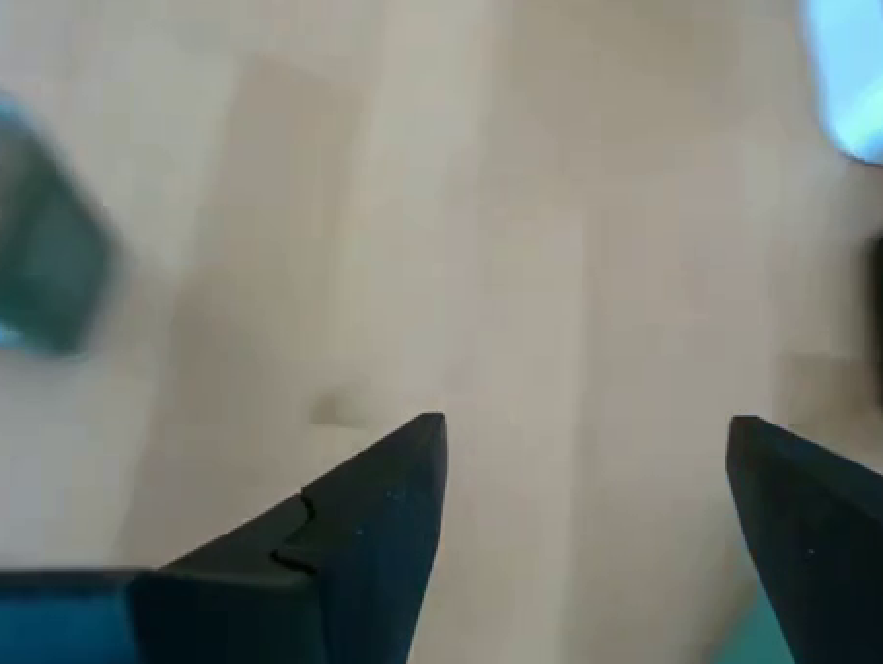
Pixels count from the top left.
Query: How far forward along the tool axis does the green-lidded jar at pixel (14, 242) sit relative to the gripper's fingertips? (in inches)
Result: 1.3
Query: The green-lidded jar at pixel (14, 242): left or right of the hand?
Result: left
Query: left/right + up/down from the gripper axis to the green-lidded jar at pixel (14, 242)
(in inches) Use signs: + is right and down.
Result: [-4.7, -1.1]
